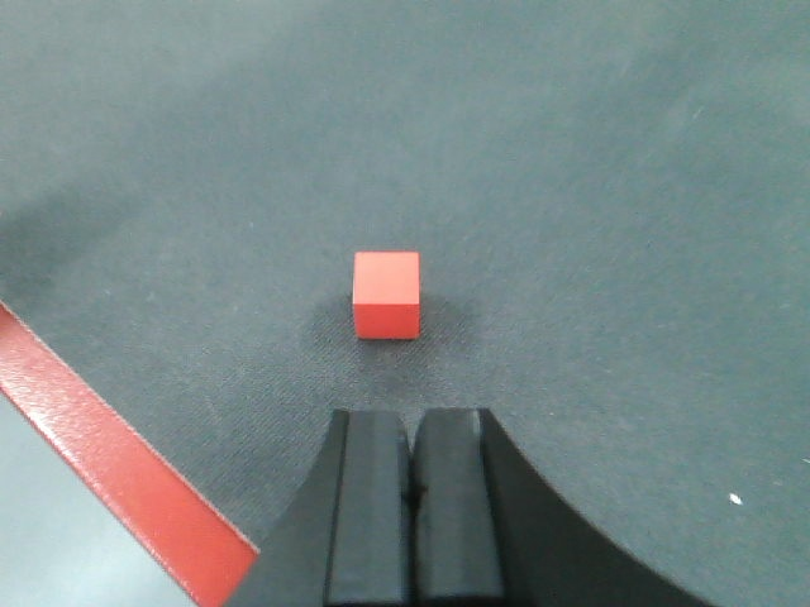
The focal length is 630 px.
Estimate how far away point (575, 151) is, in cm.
44.5
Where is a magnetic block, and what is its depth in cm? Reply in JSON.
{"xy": [386, 292], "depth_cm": 32.6}
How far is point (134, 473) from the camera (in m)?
0.302
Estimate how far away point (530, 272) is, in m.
0.377
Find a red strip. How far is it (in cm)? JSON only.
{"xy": [115, 455], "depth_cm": 30.7}
